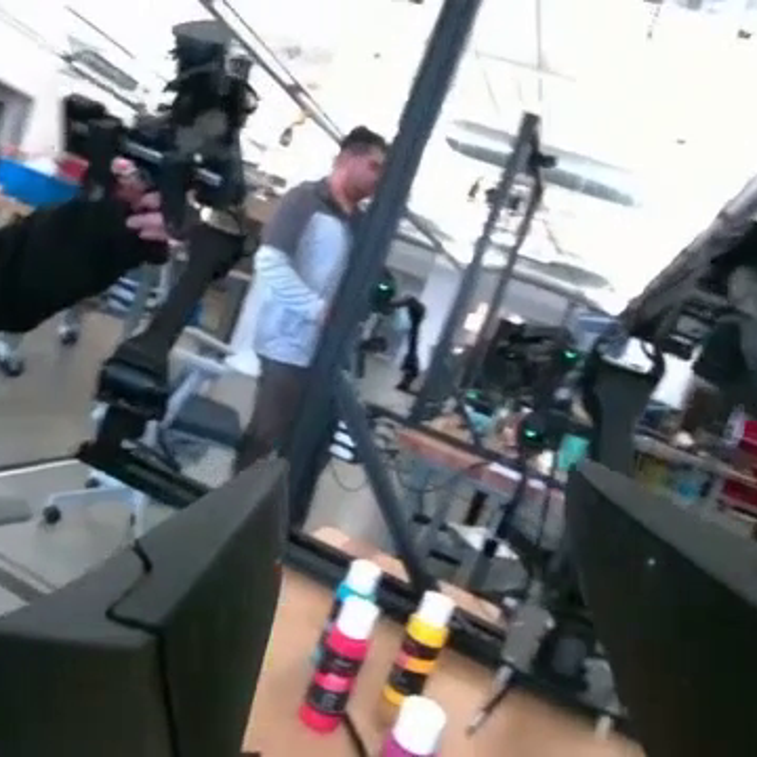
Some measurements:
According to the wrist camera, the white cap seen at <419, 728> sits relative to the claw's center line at 11.1 in down.
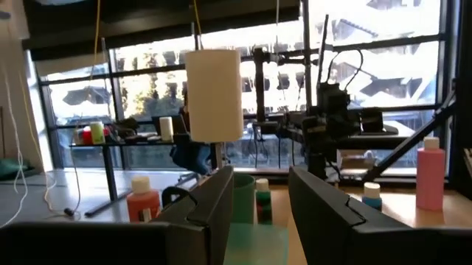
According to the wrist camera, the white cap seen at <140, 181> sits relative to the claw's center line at 5.6 in down.
